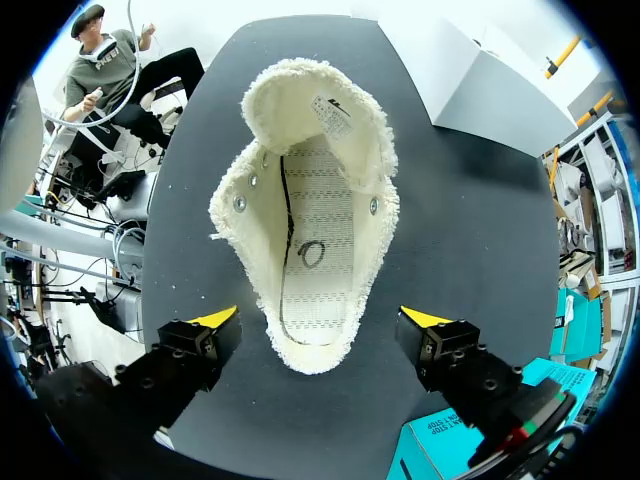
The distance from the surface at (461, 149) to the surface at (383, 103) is 124 mm.
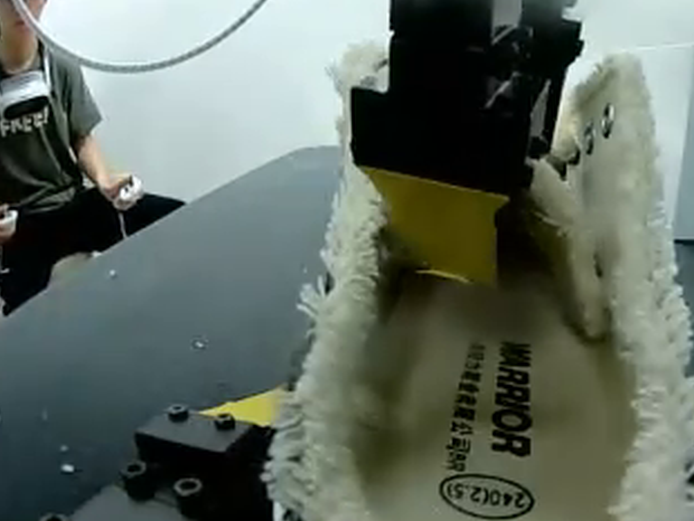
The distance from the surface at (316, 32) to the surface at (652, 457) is 1578 mm.
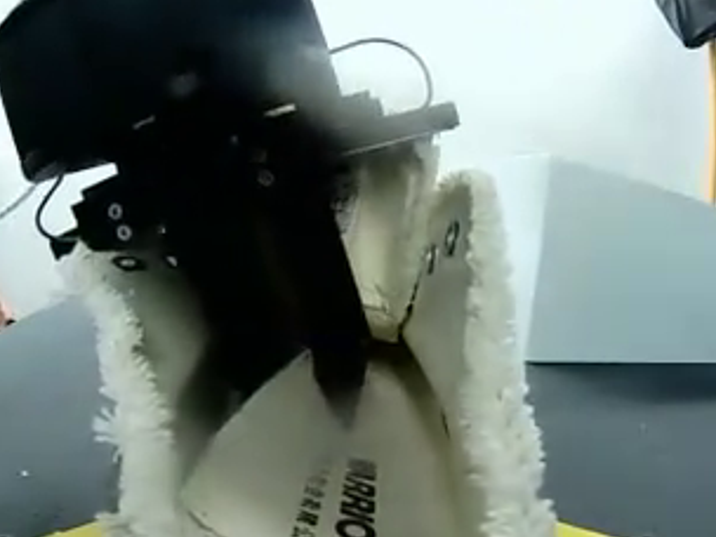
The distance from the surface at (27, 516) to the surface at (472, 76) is 1589 mm.
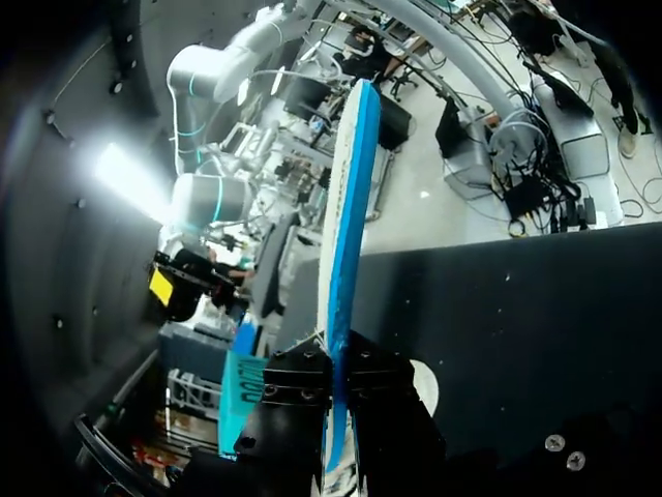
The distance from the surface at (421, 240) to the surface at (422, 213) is 197 mm.
